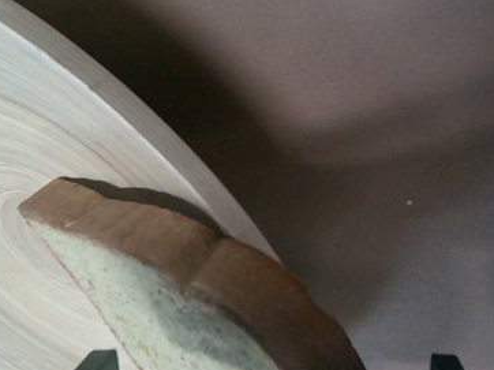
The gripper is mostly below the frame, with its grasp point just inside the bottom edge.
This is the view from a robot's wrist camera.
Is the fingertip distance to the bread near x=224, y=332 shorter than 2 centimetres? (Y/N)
N
